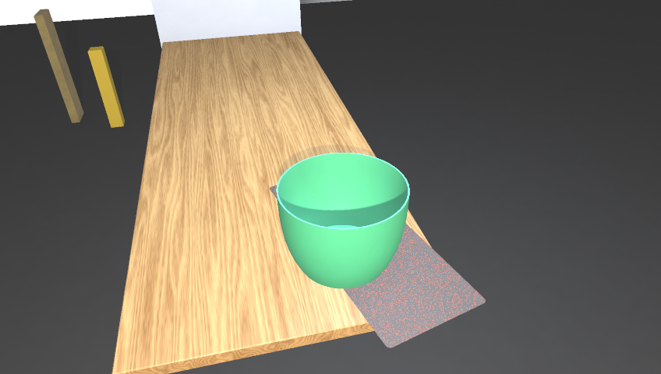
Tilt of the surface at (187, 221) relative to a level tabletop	0 deg
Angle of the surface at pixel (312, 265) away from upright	11 deg
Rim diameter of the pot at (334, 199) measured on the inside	0.242 m
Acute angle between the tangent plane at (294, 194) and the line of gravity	5 deg
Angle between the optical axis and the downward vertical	55 deg
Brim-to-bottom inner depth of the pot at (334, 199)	0.169 m
